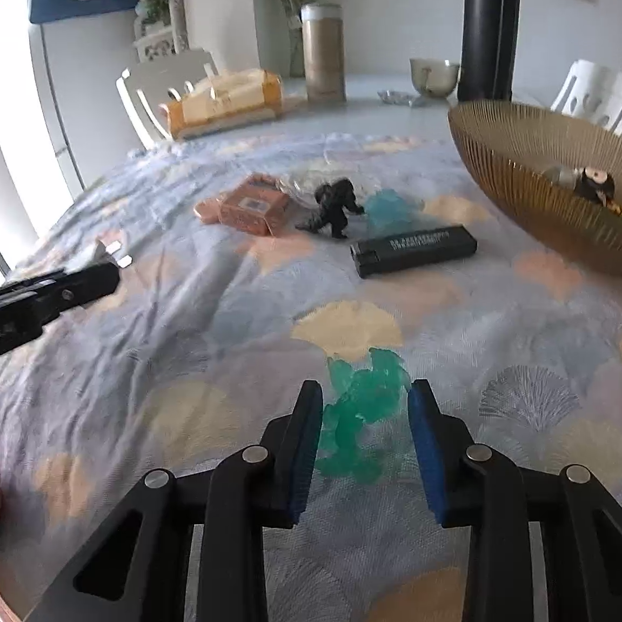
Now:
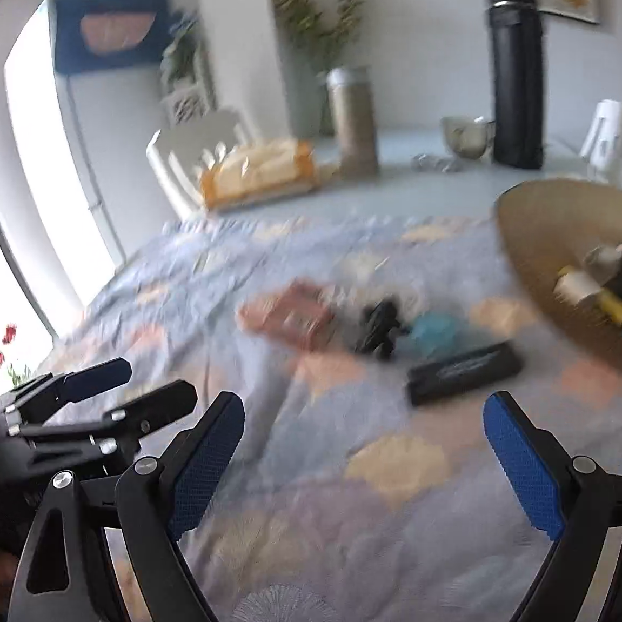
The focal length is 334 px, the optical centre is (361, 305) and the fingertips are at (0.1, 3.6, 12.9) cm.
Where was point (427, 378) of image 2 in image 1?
[379, 249]
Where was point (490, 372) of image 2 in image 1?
[443, 248]
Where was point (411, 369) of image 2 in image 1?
[362, 241]
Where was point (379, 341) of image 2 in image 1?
[330, 218]
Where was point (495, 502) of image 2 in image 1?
[453, 365]
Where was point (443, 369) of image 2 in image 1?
[394, 241]
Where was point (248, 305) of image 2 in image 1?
[206, 199]
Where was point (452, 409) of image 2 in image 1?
[404, 279]
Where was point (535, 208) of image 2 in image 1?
[494, 121]
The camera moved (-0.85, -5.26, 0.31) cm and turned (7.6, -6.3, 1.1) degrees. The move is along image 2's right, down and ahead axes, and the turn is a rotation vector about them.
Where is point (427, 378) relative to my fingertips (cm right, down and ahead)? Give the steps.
In image 1: (379, 249)
Lens distortion: small
Corrected for the turn = (379, 249) rotated by (-7.6, 6.3, -1.1) degrees = (415, 293)
Shift in y = 293 − 378 = -85 px
Pixels from centre = 293 − 305 = -12 px
Depth = (focal length × move down − pixels from centre × move ahead) ÷ shift = (334 × (-5.26) − (-12) × 0.31) ÷ (-85) = (-1756.84 − (-3.72)) ÷ (-85) = -1753.12 ÷ (-85) = 20.6 cm
Right of the camera ≈ 4.3 cm
Down from the camera ≈ 4.7 cm
From the fingertips = (right, down, depth) − fingertips = (4.3, 4.7, 20.6) − (0.1, 3.6, 12.9) = (4.2, 1.1, 7.7) cm
Would the fingertips close on that exact spot? no
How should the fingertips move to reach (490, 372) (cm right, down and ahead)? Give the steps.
In image 1: (443, 248)
Lens distortion: too large to triangulate
Depth by eye ≈ 19.4 cm
Right of the camera ≈ 8.1 cm
Down from the camera ≈ 4.2 cm
From the fingertips = (right, down, depth) − fingertips = (8.1, 4.2, 19.4) − (0.1, 3.6, 12.9) = (8.0, 0.6, 6.5) cm
Would the fingertips close on that exact spot? no
